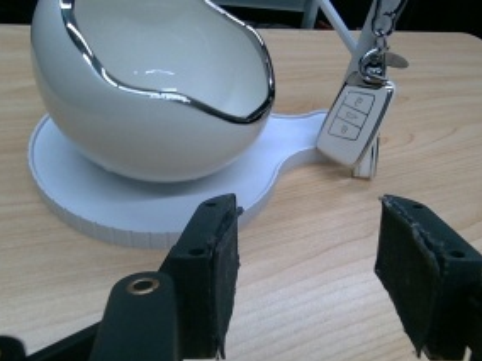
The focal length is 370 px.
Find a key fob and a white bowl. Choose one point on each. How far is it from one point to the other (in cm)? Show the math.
Key fob: pixel (348, 131), depth ≈ 26.5 cm
White bowl: pixel (155, 70), depth ≈ 25.5 cm
Gap across the image ≈ 14.2 cm
Depth gap = 26.5 − 25.5 = 1.0 cm
Distance = √(gap across the image² + depth gap²) = √(14.2² + 1.0²) = 14.2 cm
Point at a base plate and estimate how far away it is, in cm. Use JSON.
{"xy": [129, 212], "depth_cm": 21.7}
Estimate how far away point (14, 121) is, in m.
0.269
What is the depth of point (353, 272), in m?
0.236
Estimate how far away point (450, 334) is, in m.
0.077
